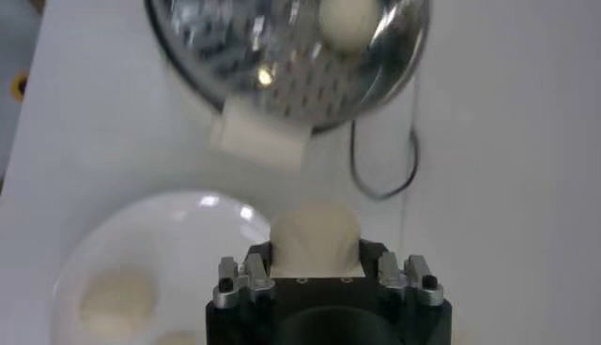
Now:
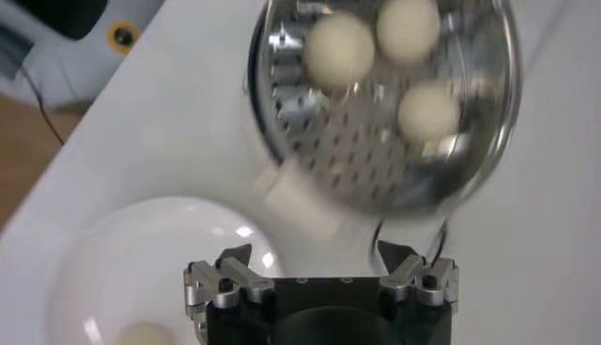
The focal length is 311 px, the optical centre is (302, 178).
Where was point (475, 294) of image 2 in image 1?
[465, 186]
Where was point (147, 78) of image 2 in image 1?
[60, 94]
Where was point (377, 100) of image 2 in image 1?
[295, 19]
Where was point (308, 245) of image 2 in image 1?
[293, 199]
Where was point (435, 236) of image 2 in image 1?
[408, 145]
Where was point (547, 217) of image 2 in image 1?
[500, 92]
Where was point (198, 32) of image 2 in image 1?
[94, 29]
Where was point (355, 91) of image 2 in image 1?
[272, 20]
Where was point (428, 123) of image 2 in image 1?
[351, 21]
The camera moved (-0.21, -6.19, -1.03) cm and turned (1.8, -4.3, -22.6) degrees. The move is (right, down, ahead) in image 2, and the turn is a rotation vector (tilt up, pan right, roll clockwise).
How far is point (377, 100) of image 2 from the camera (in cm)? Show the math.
In image 1: (295, 19)
Lens distortion: small
Corrected for the turn = (295, 19) rotated by (-1.8, 4.3, 22.6) degrees = (377, 44)
Parallax in y = 44 - 100 = -56 px
Pixels from centre = 44 - 178 = -134 px
Depth = (focal length × move down - pixels from centre × move ahead) / parallax = (311 × (-6.19) - (-134) × (-1.03)) / (-56) = (-1925.09 - 138.02) / (-56) = -2063.11 / (-56) = 36.8 cm
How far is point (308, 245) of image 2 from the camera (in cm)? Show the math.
In image 1: (293, 199)
Lens distortion: small
Corrected for the turn = (293, 199) rotated by (-1.8, 4.3, 22.6) degrees = (306, 208)
Parallax in y = 208 - 245 = -37 px
Pixels from centre = 208 - 178 = 30 px
Depth = (focal length × move down - pixels from centre × move ahead) / parallax = (311 × (-6.19) - 30 × (-1.03)) / (-37) = (-1925.09 - (-30.9)) / (-37) = -1894.19 / (-37) = 51.2 cm
